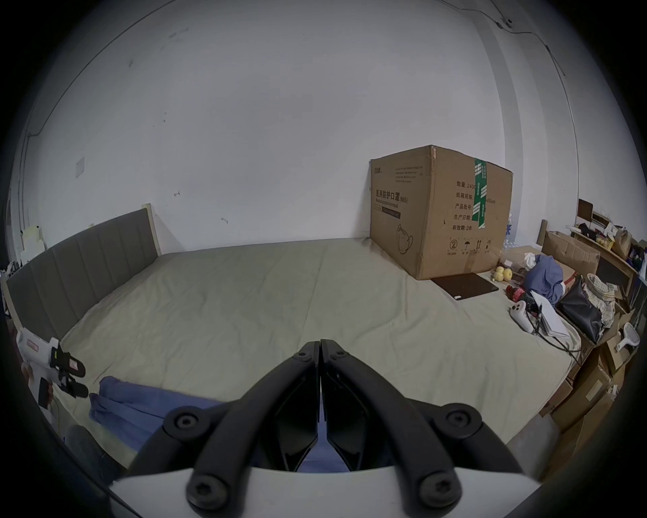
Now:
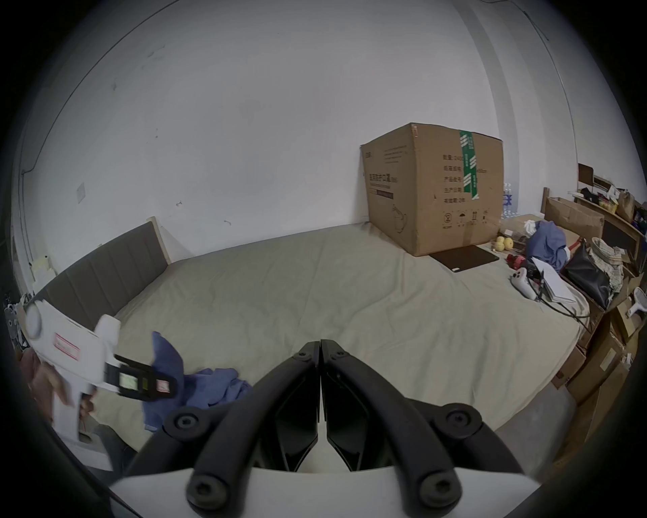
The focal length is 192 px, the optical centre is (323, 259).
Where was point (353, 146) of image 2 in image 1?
[362, 160]
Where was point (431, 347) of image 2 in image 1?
[435, 376]
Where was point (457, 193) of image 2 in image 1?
[465, 221]
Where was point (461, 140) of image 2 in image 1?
[476, 169]
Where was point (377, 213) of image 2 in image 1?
[379, 230]
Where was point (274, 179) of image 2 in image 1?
[279, 183]
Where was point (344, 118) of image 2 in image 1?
[358, 130]
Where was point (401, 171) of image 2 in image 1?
[413, 192]
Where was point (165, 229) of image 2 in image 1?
[159, 218]
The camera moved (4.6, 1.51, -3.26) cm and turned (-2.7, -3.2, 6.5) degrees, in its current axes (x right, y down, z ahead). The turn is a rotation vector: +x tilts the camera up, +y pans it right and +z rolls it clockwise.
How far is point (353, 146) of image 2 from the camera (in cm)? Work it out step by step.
Match in image 1: (362, 160)
Lens distortion: too large to triangulate
Depth by eye: about 104.3 cm
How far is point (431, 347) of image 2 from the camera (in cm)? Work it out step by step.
Match in image 1: (435, 376)
Lens distortion: too large to triangulate
Depth by eye: about 33.3 cm
